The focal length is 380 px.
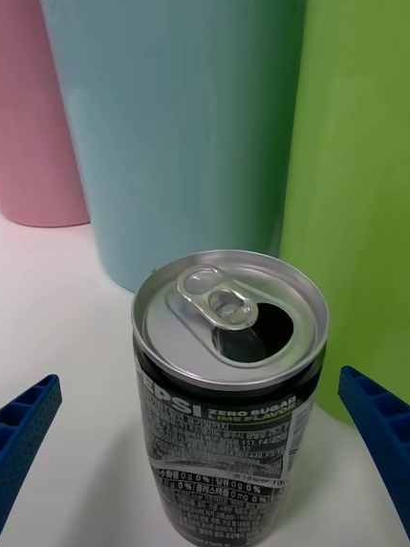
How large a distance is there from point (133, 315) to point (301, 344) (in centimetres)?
4.3

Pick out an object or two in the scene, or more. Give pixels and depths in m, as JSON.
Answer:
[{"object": "can", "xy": [228, 397], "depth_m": 0.085}]

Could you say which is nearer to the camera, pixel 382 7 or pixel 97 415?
pixel 382 7

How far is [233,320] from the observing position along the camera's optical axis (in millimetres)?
97

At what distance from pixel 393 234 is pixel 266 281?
4.9 cm

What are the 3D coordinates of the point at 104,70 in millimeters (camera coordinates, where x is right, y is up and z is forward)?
(-48, 97, 178)

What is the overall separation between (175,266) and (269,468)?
65 millimetres

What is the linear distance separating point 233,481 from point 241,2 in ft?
0.604

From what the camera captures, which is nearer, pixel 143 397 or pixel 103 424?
pixel 143 397

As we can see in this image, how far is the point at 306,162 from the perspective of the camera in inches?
5.90

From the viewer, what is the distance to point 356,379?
0.133m

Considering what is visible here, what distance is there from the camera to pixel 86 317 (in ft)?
0.814

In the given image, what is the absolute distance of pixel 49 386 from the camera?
0.132 meters

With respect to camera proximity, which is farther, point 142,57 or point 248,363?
point 142,57

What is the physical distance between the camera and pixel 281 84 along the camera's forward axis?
0.190 meters

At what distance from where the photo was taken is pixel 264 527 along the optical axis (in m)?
0.133

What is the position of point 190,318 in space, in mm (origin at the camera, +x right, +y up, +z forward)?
(-4, -12, 99)

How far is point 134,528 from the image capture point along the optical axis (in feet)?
0.484
